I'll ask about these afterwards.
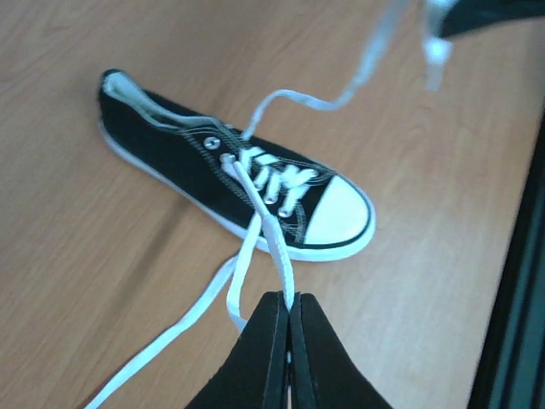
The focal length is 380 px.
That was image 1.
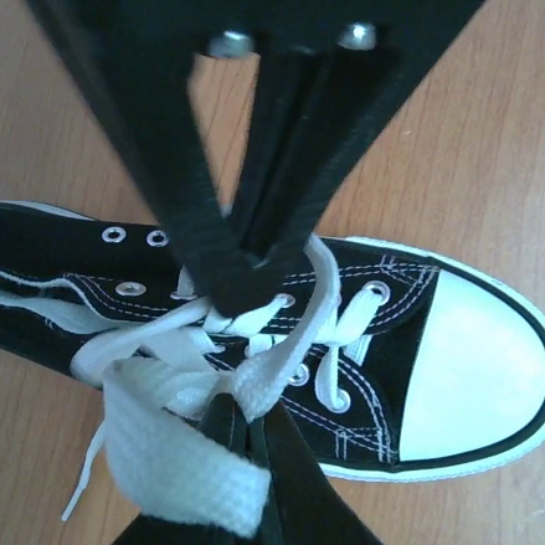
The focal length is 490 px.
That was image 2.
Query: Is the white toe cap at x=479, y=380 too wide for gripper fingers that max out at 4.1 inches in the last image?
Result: No.
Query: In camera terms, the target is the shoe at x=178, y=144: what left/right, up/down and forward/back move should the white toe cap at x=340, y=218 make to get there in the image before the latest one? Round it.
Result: 5 inches left, then 2 inches up, then 1 inch back.
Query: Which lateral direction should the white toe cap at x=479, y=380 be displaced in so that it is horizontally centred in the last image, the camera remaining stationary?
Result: Left.
